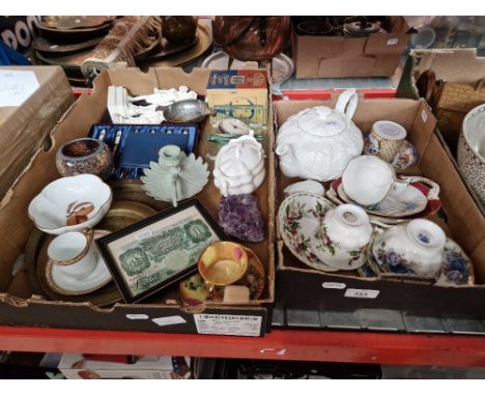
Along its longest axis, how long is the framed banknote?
The actual length of the framed banknote is close to 7.1 in.
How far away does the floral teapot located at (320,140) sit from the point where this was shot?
The depth of the floral teapot located at (320,140) is 29.5 in.
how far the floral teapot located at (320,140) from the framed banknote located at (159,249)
The actual distance between the floral teapot located at (320,140) and the framed banknote located at (159,249) is close to 12.8 in.
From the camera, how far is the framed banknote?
From the viewpoint of this photo, the framed banknote is 27.3 in away.
